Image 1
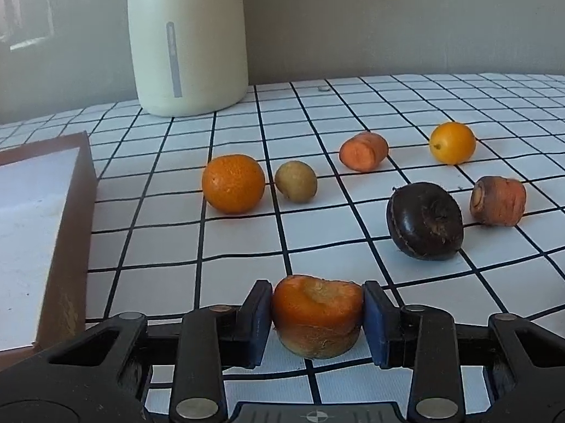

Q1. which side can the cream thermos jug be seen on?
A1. left

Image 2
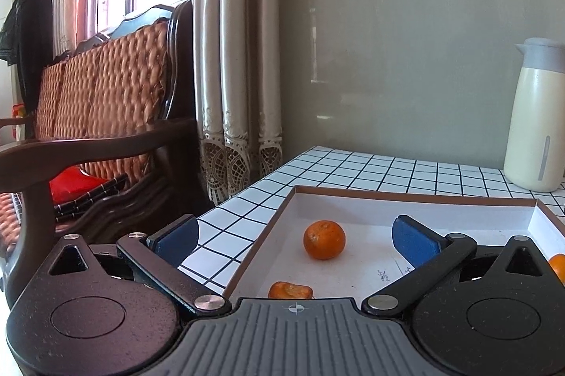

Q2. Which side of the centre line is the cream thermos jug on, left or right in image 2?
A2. right

